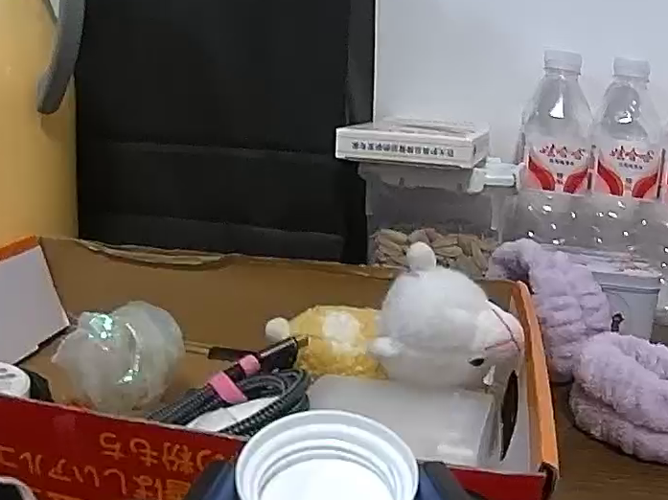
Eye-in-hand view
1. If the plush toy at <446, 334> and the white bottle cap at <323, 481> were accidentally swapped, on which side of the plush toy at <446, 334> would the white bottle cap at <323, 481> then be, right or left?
right
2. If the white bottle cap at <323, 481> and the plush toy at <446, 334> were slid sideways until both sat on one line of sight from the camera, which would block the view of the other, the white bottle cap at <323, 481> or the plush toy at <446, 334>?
the white bottle cap
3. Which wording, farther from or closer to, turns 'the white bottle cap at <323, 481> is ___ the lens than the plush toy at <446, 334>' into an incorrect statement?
farther from
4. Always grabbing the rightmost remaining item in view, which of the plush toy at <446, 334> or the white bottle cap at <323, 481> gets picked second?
the white bottle cap
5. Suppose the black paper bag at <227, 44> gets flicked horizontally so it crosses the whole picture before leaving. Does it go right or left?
right
